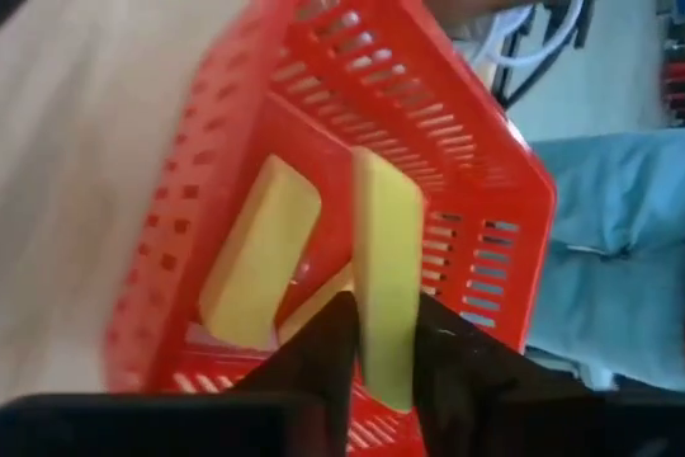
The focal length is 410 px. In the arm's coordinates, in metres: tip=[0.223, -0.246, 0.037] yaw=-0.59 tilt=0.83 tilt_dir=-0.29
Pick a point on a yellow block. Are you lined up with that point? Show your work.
Yellow block: pixel (387, 286)
Spot straight below the gripper: (292, 281)
Gap right in the picture ≈ -0.019 m (as if seen from straight overhead; perspective puts the point's pixel right of the landing spot)
Gap up in the picture ≈ 0.012 m
Picture right, in the arm's axes = (cos(yaw), sin(yaw)) = (cos(-0.59), sin(-0.59)) = (0.831, -0.556)
Picture up, in the arm's axes = (-sin(yaw), cos(yaw)) = (0.556, 0.831)
Move = gap right * picture right + gap up * picture up = -0.019 * (0.831, -0.556) + 0.012 * (0.556, 0.831) = (-0.009, 0.021) m
Target = tip + move = (0.223, -0.246) + (-0.009, 0.021) = (0.214, -0.225) m
Length of the move = sqrt((-0.009)^2 + 0.021^2) = 0.023 m
Lined up (within 0.02 m)? 0.023 >= 0.02, so no
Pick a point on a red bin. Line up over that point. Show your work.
Red bin: pixel (468, 191)
Spot straight below the gripper: (292, 281)
Gap right in the picture ≈ 0.097 m
Gap up in the picture ≈ 0.028 m
Picture right, in the arm's axes = (cos(yaw), sin(yaw)) = (cos(-0.59), sin(-0.59)) = (0.831, -0.556)
Picture up, in the arm's axes = (-sin(yaw), cos(yaw)) = (0.556, 0.831)
Move = gap right * picture right + gap up * picture up = 0.097 * (0.831, -0.556) + 0.028 * (0.556, 0.831) = (0.096, -0.031) m
Target = tip + move = (0.223, -0.246) + (0.096, -0.031) = (0.319, -0.277) m
Length of the move = sqrt(0.096^2 + (-0.031)^2) = 0.101 m
Lined up already (within 0.02 m)? 0.101 >= 0.02, so no
